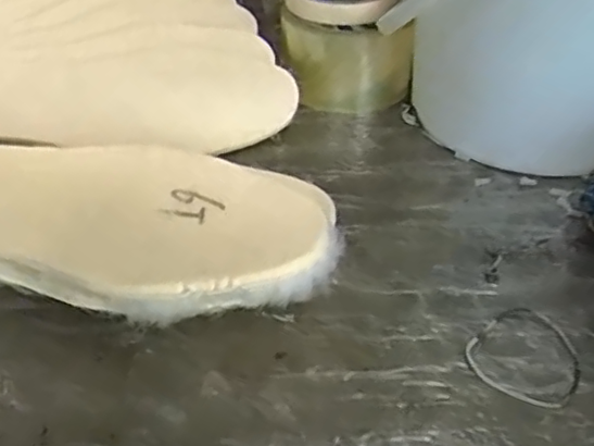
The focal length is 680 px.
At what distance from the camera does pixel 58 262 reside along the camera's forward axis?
1.060 ft

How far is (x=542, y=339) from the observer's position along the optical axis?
0.356 m

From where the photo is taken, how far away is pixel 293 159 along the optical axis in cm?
48.4

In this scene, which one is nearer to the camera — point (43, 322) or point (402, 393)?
point (402, 393)

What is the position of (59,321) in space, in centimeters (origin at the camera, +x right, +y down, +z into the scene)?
(-12.6, 5.2, 36.3)

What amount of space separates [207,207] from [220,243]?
0.086ft

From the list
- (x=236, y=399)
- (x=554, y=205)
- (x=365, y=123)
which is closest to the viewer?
(x=236, y=399)

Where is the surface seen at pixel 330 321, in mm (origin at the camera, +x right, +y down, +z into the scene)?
(18, 52, 362)

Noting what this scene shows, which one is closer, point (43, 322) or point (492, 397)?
point (492, 397)

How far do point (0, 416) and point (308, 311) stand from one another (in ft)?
0.515

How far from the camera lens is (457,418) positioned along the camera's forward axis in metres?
0.317

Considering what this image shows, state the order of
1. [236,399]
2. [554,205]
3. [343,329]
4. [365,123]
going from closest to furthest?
[236,399], [343,329], [554,205], [365,123]

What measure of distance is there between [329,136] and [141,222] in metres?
0.194

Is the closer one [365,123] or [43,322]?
[43,322]

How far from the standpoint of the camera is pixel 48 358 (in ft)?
1.120

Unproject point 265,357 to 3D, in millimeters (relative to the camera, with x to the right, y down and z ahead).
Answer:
(-16, 67, 342)

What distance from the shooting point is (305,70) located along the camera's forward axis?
546 mm

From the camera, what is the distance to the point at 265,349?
1.137 feet

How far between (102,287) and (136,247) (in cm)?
2.6

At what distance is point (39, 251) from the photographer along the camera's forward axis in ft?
1.072

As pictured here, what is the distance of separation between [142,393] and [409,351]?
0.134 metres

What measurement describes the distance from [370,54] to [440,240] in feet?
0.576

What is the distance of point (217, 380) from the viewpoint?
33.2cm
